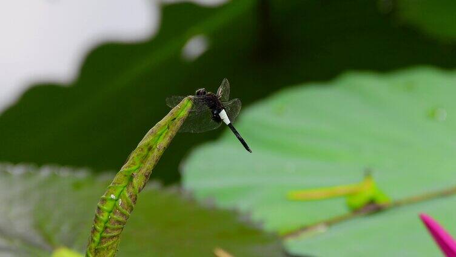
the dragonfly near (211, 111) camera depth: 45.4 centimeters
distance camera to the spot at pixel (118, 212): 40.8 centimeters
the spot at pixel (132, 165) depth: 40.8 centimeters
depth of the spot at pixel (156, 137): 40.2 centimeters
